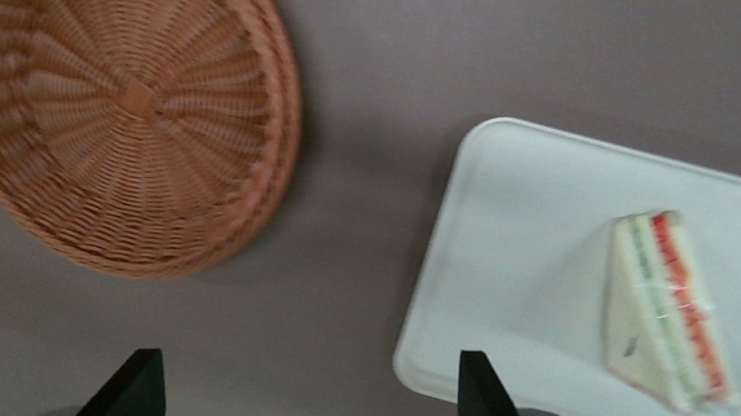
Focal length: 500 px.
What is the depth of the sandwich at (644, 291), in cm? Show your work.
True size ≈ 14.6 cm
Endpoints: (621, 219), (684, 413)
Size in pixels = √((684 − 621)² + (413 − 219)²) = 204 px
Depth = focal length × true size ÷ size in pixels = 500 × 14.6 ÷ 204 = 35.8 cm
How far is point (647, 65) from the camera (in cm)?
37.7
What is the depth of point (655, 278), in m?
0.380
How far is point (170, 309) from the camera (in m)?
0.492
